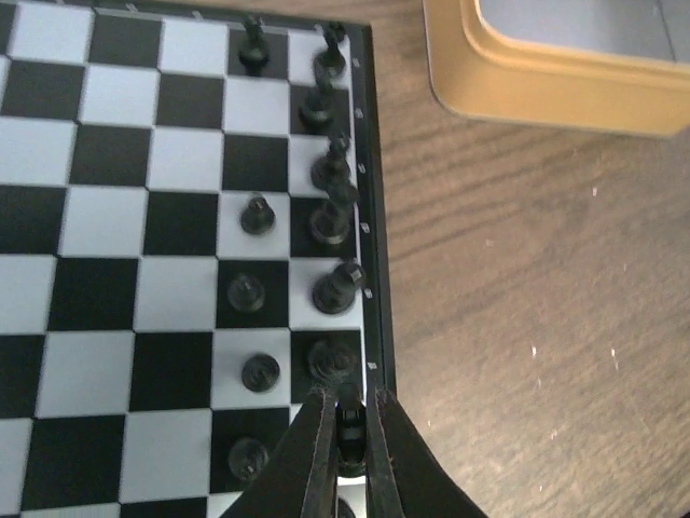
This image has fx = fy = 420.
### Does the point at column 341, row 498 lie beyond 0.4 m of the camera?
nope

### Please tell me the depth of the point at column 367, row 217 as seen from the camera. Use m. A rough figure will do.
0.21 m

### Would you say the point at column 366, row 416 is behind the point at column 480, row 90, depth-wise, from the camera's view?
nope

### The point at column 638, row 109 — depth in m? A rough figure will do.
0.25 m

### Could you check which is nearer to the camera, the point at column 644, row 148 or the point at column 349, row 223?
the point at column 349, row 223

